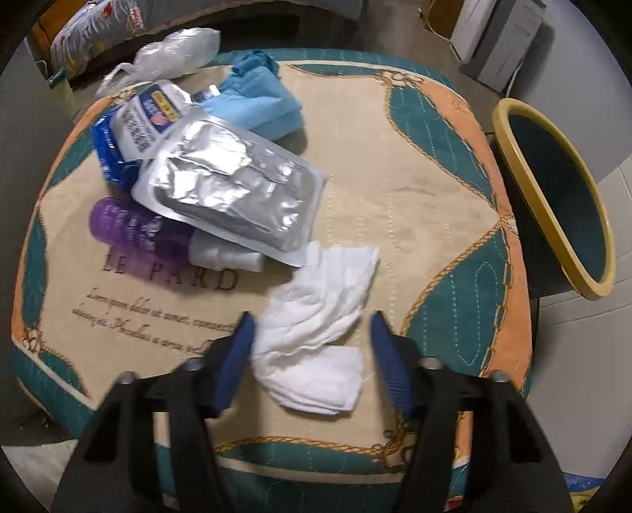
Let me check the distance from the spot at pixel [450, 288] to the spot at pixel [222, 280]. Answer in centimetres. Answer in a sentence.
The spot at pixel [222, 280] lies at a distance from the spot at pixel [450, 288] of about 13.0 cm.

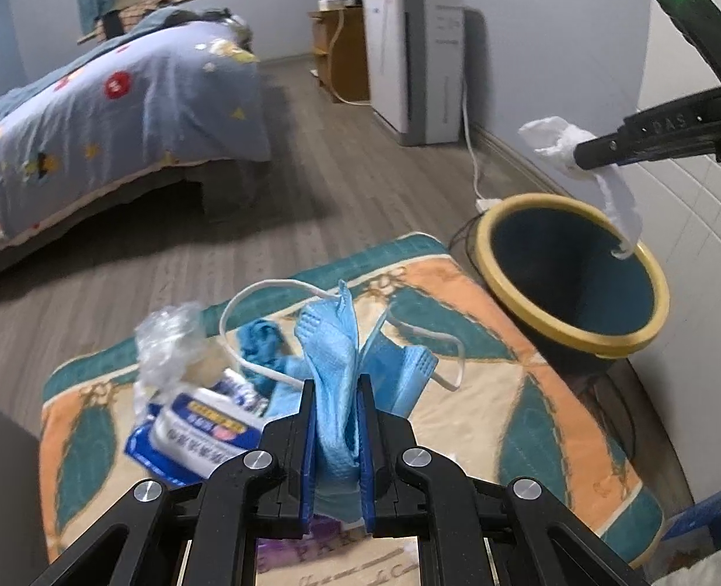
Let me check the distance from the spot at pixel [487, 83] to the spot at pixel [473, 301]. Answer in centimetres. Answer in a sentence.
The spot at pixel [473, 301] lies at a distance from the spot at pixel [487, 83] of about 101.5 cm.

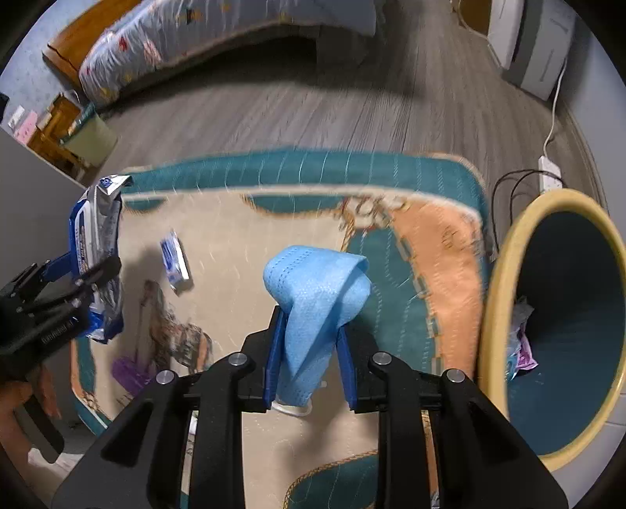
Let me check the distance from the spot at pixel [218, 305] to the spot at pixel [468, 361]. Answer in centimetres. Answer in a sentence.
The spot at pixel [468, 361] lies at a distance from the spot at pixel [218, 305] of about 20.1 cm.

